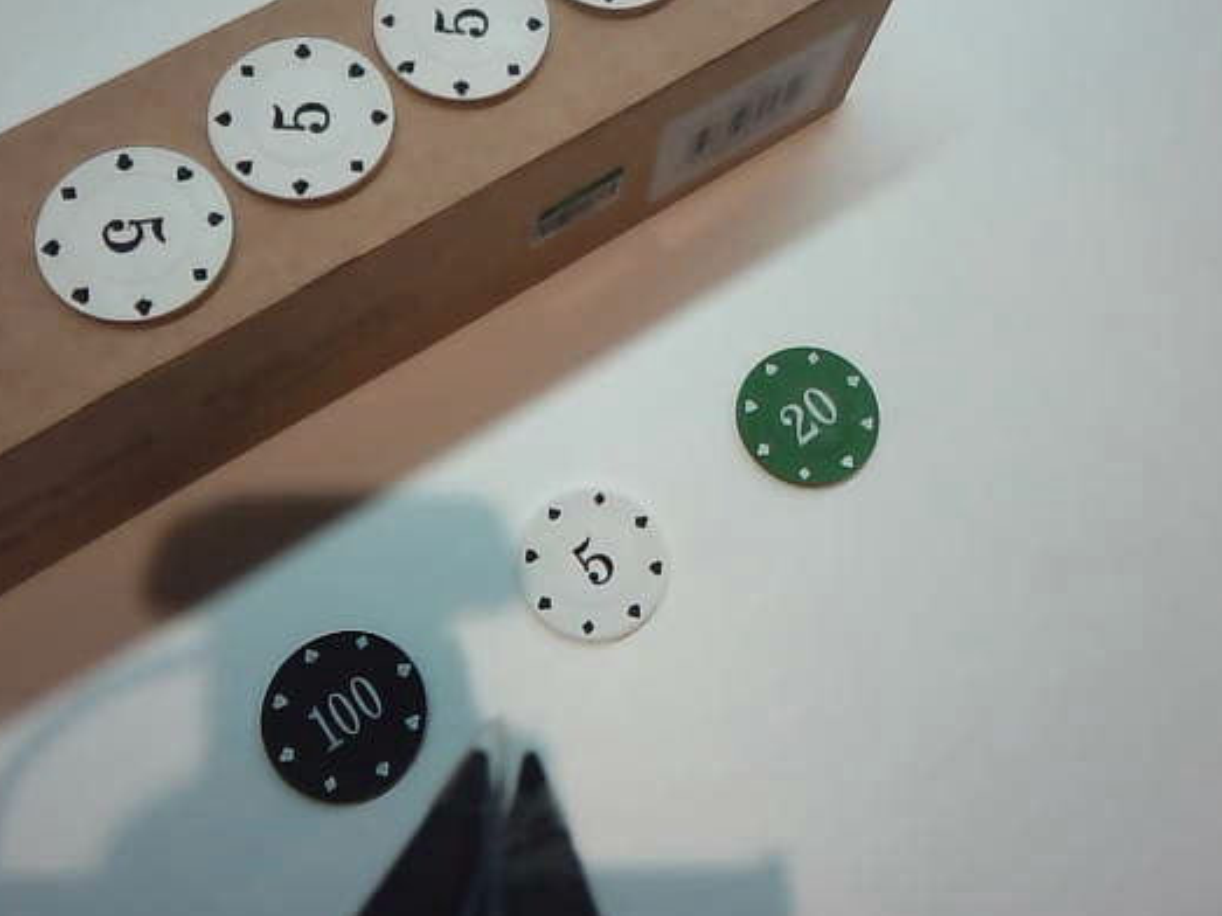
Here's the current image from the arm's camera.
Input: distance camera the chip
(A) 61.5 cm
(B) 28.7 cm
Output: B
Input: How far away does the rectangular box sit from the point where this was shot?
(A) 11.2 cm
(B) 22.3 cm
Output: B
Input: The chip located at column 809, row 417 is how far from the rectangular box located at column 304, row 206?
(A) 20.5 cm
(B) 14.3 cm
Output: B
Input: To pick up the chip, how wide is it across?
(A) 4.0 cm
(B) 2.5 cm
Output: A
